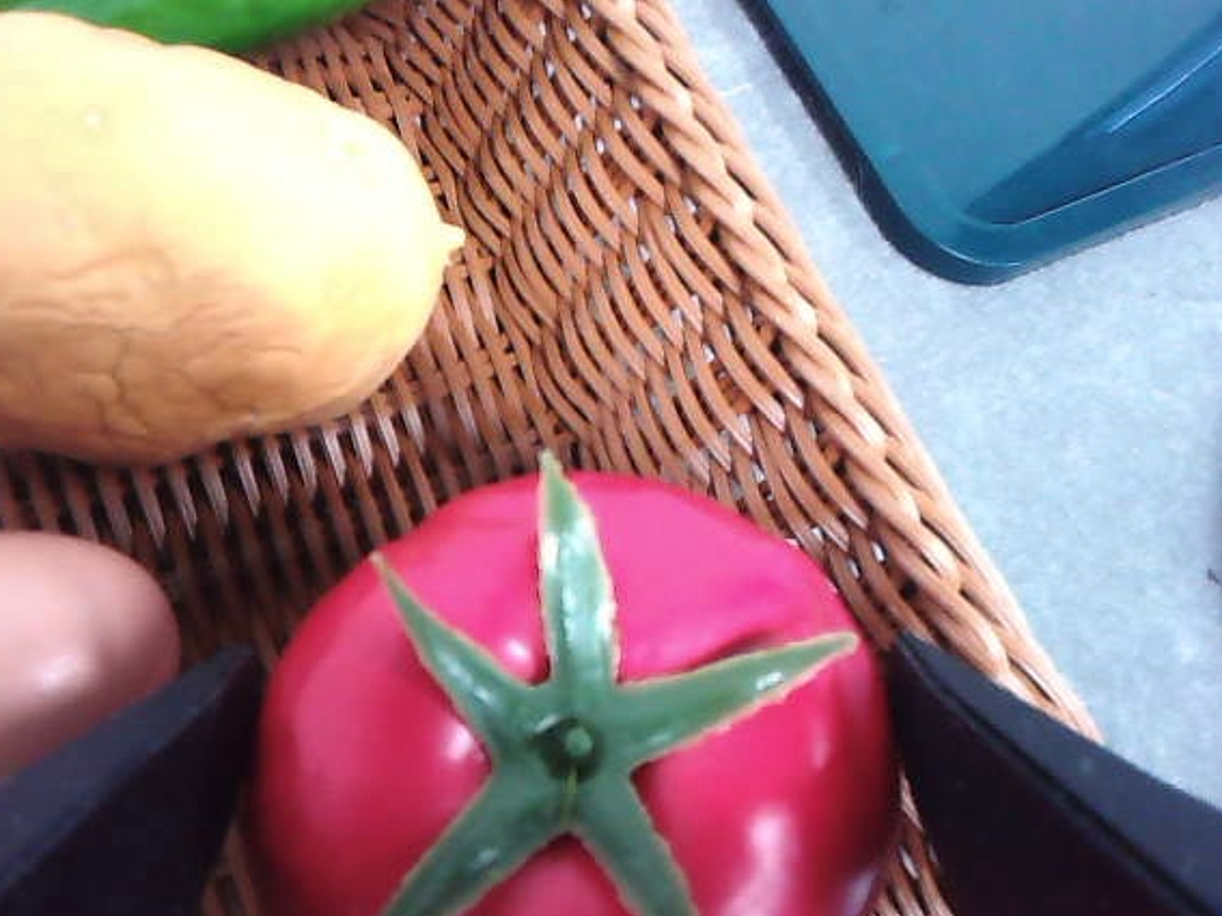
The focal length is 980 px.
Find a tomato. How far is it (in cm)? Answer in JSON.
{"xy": [580, 733], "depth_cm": 10.4}
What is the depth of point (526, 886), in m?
0.101
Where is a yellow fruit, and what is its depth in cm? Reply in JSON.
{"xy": [132, 238], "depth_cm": 13.0}
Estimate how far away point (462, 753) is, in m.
0.103
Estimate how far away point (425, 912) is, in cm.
9.7
